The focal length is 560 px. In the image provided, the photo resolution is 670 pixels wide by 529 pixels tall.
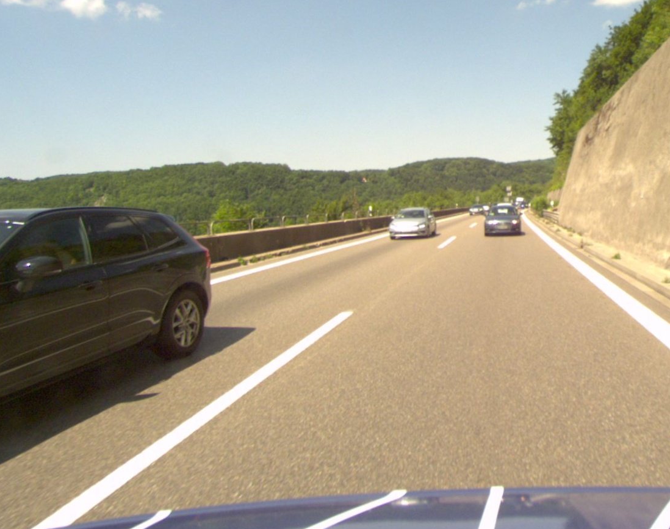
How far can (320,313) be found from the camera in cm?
930

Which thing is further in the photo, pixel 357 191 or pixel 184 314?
pixel 357 191

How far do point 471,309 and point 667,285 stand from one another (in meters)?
3.44

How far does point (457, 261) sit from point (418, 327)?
8.10 m

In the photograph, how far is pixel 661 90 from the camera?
1238 cm

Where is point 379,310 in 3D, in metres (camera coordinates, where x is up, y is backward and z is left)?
(-0.74, -9.18, -0.80)

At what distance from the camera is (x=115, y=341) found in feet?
18.7

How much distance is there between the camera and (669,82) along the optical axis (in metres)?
11.7

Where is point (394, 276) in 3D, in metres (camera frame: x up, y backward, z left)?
(-0.28, -13.37, -1.52)

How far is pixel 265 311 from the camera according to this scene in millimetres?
9999

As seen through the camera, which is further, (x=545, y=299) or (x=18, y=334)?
(x=545, y=299)

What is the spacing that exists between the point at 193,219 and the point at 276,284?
33.5 meters

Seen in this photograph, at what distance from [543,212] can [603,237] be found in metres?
30.4

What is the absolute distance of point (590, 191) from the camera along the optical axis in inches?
803

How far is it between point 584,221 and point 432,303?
14.1 metres

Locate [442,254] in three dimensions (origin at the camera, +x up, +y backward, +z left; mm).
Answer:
(279, -17591, -3510)

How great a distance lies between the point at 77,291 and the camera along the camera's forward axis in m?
5.46

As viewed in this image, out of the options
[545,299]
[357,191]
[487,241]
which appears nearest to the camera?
[545,299]

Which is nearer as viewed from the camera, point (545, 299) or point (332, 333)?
point (332, 333)

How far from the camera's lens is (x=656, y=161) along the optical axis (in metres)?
11.4

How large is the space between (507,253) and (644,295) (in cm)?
843

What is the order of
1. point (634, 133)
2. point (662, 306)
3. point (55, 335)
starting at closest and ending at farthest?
point (55, 335) → point (662, 306) → point (634, 133)

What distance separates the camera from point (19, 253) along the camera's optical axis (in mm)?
5667
